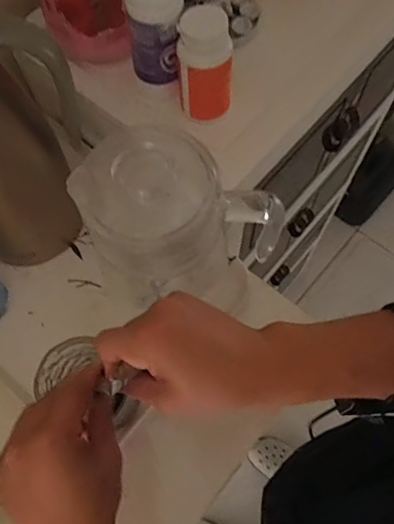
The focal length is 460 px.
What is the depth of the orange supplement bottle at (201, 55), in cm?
41.5
